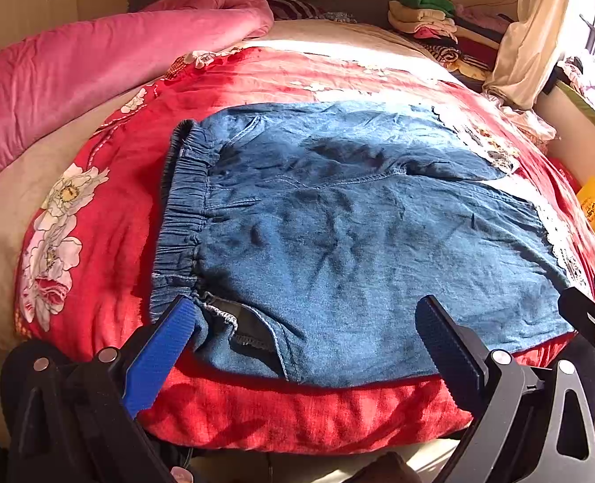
The red floral blanket at column 118, row 208 has a depth from the camera of 23.1 centimeters.
Between point column 407, row 282 and point column 261, row 131, the one that lies farther from the camera is point column 261, row 131.
Between point column 265, row 82 and point column 282, row 266, the one more in the foreground is point column 282, row 266.
The distance from the camera to point column 345, row 234 is 22.8 centimeters.
The depth of point column 118, row 263 is 20.0 centimeters.
Relative to the camera, point column 397, row 151 sits at a depth of 29.4 centimeters.
